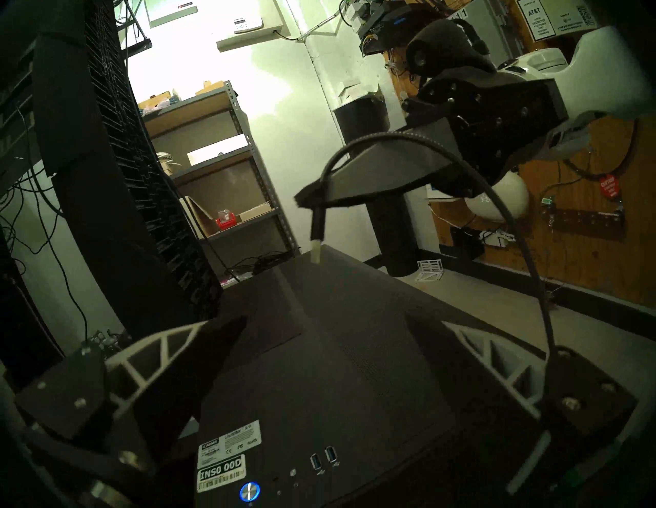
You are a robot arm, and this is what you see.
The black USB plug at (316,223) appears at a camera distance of 0.128 meters.
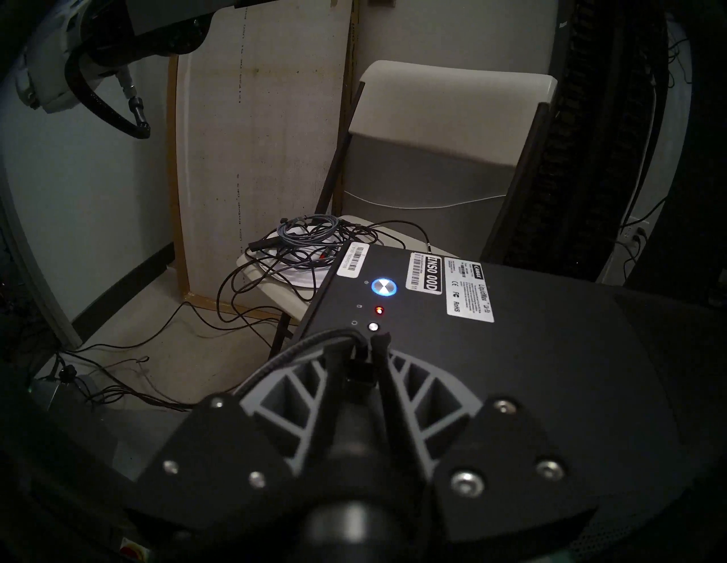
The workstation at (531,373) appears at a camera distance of 0.138 meters.
